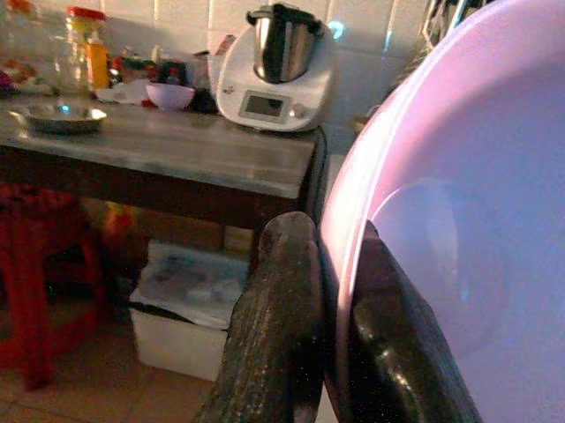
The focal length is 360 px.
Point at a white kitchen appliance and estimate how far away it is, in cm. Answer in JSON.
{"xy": [287, 105], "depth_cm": 90.1}
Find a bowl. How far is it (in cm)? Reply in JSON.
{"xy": [169, 97], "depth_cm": 101.4}
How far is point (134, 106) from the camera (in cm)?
102.7
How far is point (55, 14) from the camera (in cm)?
116.0
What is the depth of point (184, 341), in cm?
97.5
